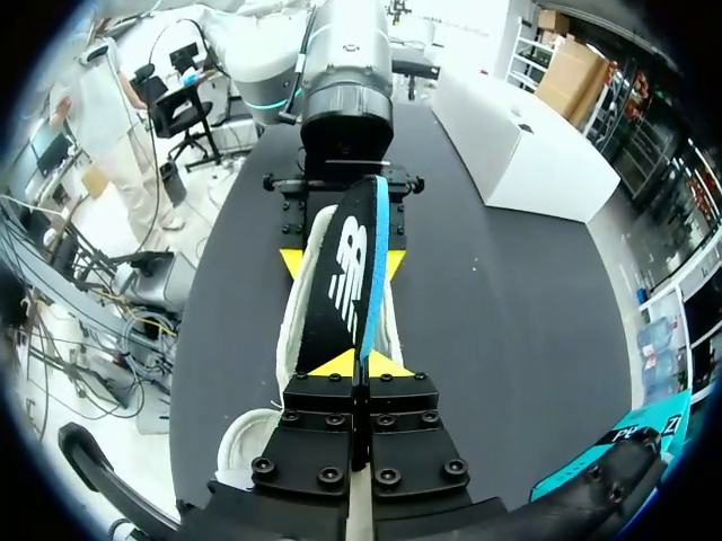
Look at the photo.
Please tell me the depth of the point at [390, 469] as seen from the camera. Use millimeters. 46
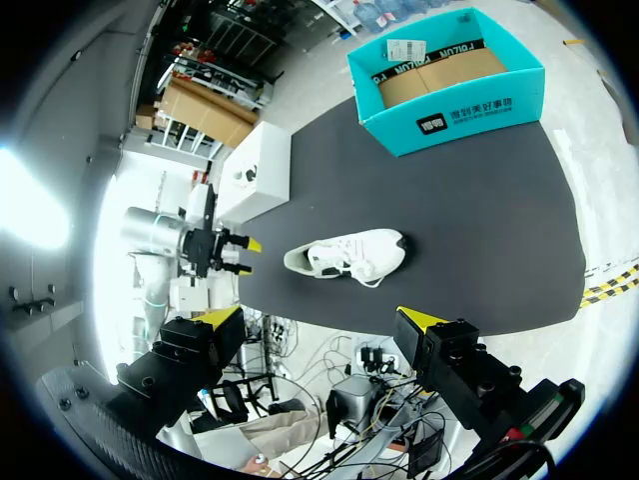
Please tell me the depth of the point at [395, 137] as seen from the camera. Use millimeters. 389
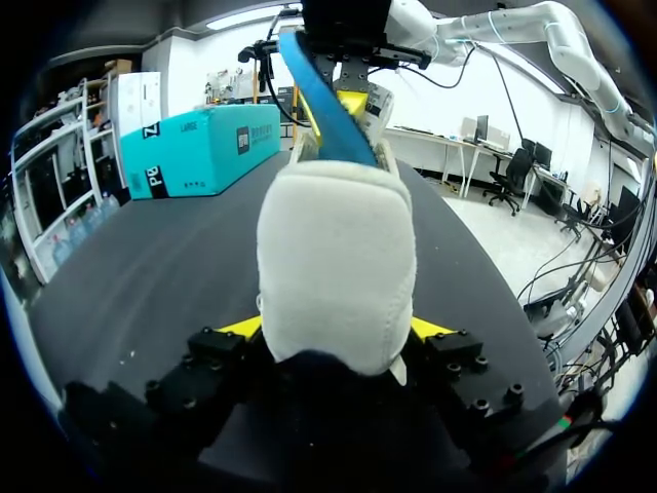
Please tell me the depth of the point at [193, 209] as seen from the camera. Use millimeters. 295
